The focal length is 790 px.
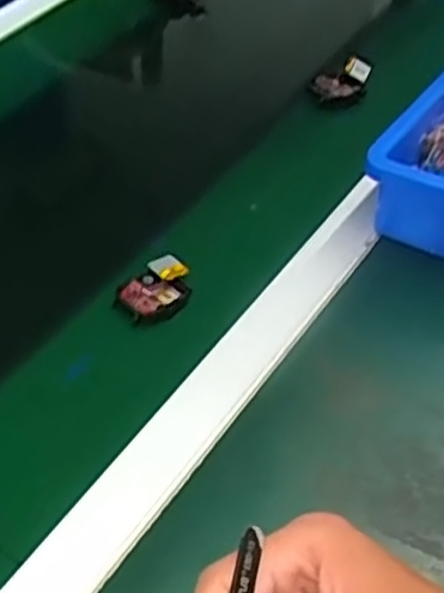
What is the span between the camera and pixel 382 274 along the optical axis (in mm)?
562

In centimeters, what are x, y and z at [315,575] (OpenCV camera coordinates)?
(3.6, 10.7, 29.2)

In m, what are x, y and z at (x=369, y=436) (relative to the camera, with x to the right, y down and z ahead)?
(0.084, 0.082, 0.453)

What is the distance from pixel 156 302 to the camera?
52.1 centimetres

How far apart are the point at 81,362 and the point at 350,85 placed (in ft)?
1.237

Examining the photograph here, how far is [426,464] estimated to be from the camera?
438mm

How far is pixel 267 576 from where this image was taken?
0.291 meters

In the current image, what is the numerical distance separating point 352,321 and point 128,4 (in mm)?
1018

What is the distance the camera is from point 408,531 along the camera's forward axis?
407mm

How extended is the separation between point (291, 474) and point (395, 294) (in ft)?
0.576

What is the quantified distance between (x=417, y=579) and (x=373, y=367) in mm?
214

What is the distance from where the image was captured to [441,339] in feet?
1.716

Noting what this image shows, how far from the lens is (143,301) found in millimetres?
525

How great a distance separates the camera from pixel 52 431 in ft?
1.545

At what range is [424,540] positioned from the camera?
1.326 ft

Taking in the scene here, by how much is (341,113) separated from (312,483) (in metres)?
0.408

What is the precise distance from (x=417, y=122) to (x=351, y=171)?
21.3 cm

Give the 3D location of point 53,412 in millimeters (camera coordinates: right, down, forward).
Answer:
(-105, 73, 483)
